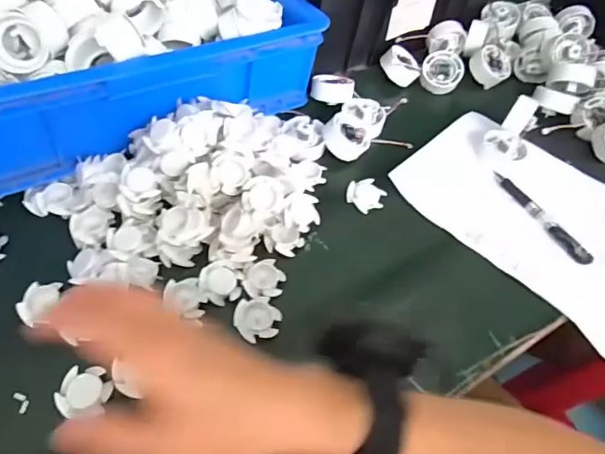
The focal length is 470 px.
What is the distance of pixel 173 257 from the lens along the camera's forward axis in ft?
1.45

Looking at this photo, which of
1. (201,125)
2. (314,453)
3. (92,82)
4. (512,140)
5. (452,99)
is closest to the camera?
(314,453)

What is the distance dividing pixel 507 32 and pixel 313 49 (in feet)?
1.16

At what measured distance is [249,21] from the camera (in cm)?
50.4

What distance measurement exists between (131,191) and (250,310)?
0.16 metres

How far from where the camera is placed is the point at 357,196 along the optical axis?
0.53 m

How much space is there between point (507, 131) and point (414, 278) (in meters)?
0.22

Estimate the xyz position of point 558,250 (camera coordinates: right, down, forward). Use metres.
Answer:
(0.271, 0.024, 0.527)

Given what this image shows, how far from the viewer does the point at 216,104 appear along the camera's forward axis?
496 millimetres

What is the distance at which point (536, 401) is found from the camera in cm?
110.4

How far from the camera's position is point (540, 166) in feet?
1.93

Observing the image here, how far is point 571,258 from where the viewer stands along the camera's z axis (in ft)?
1.72

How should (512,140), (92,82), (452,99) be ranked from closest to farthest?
(92,82) < (512,140) < (452,99)

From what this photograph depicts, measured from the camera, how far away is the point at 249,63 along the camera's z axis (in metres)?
0.51

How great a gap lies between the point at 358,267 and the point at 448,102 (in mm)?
326

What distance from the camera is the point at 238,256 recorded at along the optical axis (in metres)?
0.45

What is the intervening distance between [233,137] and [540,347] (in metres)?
0.92

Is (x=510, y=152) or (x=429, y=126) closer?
(x=510, y=152)

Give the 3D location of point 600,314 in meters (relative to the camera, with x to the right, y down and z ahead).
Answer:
(0.291, 0.085, 0.493)

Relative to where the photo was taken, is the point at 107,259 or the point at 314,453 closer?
the point at 314,453

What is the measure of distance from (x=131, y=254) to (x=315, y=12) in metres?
0.34

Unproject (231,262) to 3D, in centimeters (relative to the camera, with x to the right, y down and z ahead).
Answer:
(-6.9, 3.3, 45.2)

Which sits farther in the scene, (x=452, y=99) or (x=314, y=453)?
(x=452, y=99)
